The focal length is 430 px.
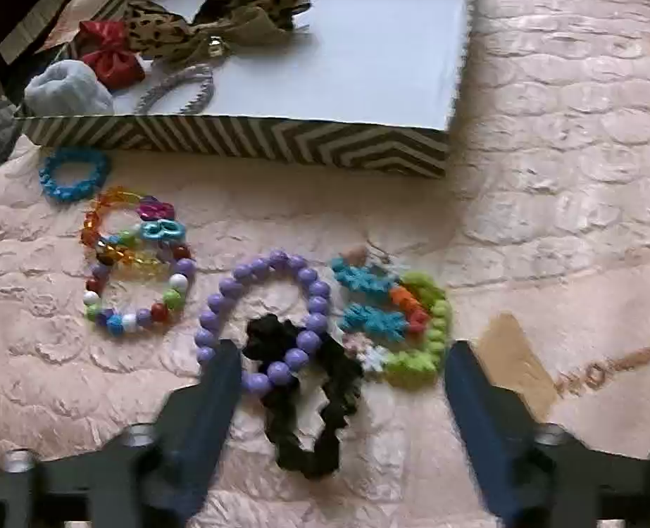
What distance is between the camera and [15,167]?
0.934ft

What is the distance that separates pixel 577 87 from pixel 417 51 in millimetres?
107

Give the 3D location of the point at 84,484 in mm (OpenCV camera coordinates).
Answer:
(-43, 40, 62)

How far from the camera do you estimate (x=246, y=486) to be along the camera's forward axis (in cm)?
16.4

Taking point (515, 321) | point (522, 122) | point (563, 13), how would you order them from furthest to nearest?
point (563, 13)
point (522, 122)
point (515, 321)

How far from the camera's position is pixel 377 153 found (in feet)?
0.661

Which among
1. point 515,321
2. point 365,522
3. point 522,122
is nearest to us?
point 365,522

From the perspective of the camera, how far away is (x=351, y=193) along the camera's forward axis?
216 mm

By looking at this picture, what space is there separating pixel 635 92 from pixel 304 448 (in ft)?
0.934

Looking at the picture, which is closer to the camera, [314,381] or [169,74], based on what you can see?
[314,381]

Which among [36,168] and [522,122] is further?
[36,168]

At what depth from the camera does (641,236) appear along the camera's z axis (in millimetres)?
176

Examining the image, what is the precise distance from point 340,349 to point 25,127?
0.965 feet

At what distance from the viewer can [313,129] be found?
0.645ft

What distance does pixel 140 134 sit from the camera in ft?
0.782

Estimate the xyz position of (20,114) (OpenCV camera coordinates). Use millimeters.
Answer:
(-245, -115, 270)

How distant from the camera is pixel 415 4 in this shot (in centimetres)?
27.6

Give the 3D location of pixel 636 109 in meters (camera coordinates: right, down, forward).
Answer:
(0.196, -0.094, 0.209)

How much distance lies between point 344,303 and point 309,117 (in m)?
0.115

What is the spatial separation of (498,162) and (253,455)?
0.601 feet

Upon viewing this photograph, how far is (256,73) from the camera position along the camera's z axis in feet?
0.883

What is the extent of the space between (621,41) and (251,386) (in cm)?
33.5
